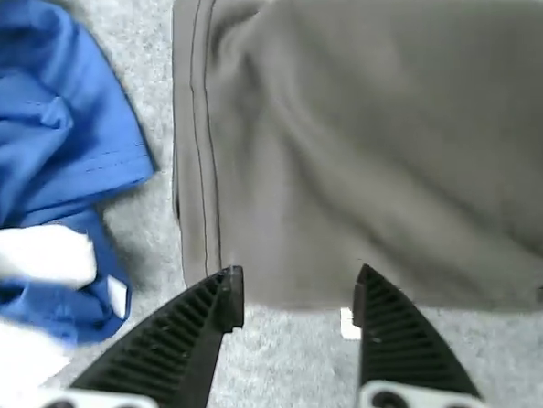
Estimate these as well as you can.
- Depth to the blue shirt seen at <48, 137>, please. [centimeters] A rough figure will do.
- around 17cm
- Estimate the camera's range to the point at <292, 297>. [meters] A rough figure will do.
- around 0.22m
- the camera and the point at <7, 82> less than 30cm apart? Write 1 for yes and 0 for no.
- 1
